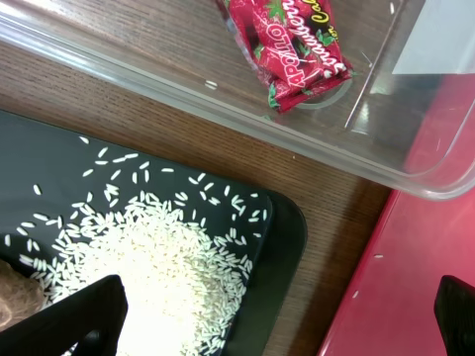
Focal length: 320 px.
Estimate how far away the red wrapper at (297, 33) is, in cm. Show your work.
True size ≈ 4.6 cm
Opposite edges: (246, 58), (332, 16)
Apparent size = sqrt((332 - 246)^2 + (58 - 16)^2) = 96 px
Distance = focal length * true size / apparent size = 320 * 4.6 / 96 = 15.3 cm
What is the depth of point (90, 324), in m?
0.08
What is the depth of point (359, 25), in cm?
18.6
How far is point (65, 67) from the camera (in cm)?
16.0
